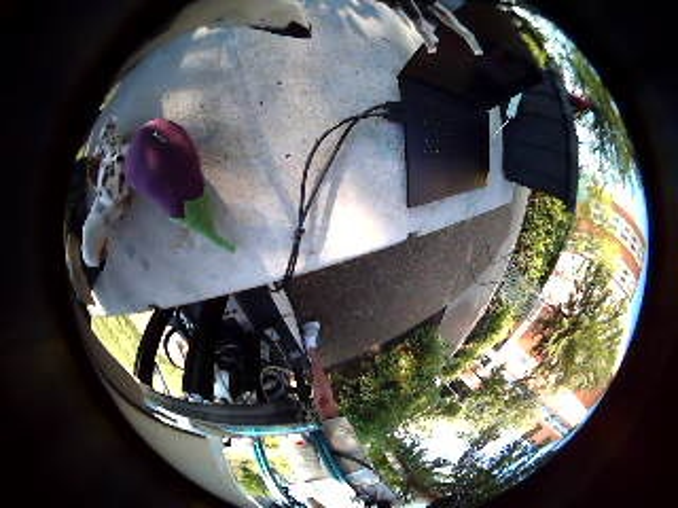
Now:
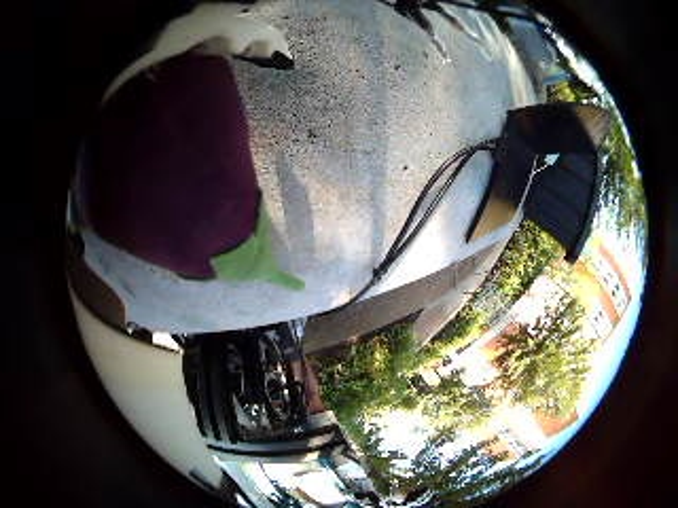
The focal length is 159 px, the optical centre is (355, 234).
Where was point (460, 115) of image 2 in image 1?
[327, 104]
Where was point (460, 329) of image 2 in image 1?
[493, 324]
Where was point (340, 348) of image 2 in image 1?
[362, 359]
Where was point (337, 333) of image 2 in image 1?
[356, 343]
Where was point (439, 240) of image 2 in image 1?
[363, 208]
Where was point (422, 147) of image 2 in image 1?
[296, 137]
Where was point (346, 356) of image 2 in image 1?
[369, 367]
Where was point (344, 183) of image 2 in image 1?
[248, 175]
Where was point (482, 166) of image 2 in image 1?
[381, 131]
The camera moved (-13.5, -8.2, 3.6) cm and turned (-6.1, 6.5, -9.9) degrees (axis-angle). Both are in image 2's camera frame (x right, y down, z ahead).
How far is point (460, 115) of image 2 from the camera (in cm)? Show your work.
In image 1: (327, 104)
Lens distortion: too large to triangulate
Depth ≈ 12.1 cm
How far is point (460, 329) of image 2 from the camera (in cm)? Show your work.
In image 1: (493, 324)
Lens distortion: too large to triangulate
Depth ≈ 351.0 cm
